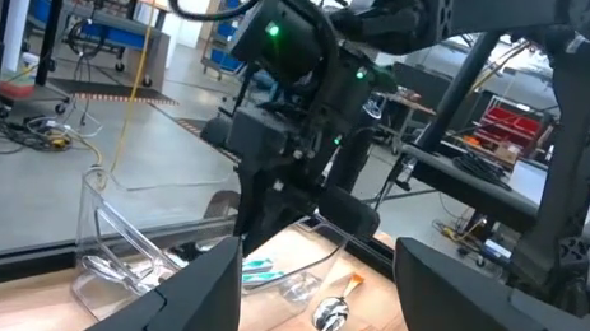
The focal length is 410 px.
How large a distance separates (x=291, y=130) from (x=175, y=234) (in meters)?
0.237

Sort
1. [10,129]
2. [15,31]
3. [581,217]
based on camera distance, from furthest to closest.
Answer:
[15,31]
[10,129]
[581,217]

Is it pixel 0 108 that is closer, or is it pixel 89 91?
pixel 0 108

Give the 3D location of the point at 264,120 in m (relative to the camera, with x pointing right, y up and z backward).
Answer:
(-0.024, 0.035, -0.325)

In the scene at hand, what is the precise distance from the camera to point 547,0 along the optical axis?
0.385 meters

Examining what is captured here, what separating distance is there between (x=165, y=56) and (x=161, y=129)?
4.957ft

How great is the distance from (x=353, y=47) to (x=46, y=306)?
1.118 ft

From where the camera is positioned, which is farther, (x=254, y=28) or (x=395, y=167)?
(x=395, y=167)

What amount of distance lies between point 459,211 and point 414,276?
436.7 cm

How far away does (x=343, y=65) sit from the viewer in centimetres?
36.6

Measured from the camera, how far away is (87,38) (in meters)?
3.529

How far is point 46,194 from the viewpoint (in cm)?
207.8

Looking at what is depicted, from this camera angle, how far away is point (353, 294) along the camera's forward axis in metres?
0.544

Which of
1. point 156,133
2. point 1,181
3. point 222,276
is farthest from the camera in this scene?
point 156,133

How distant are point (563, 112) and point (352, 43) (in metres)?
0.273

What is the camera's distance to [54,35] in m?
3.059

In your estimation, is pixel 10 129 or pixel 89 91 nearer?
pixel 10 129

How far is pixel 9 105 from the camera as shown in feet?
8.892

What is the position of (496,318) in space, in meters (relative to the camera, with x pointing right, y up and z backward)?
(0.032, -0.024, -0.064)

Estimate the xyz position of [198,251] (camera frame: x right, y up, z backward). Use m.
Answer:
(-0.116, -0.103, -0.485)

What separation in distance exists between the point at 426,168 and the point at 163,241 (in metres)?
0.721

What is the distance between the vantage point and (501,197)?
89.4cm

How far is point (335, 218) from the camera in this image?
0.336m
